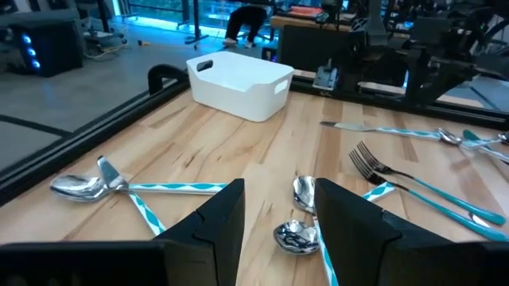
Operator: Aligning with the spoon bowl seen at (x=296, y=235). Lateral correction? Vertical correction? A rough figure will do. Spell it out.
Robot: right by one inch, then down by five inches
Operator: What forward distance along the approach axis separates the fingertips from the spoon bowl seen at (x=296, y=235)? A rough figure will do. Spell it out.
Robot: five inches
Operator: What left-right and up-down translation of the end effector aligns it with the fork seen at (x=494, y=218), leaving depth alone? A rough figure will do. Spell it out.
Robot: right by twelve inches, then down by six inches
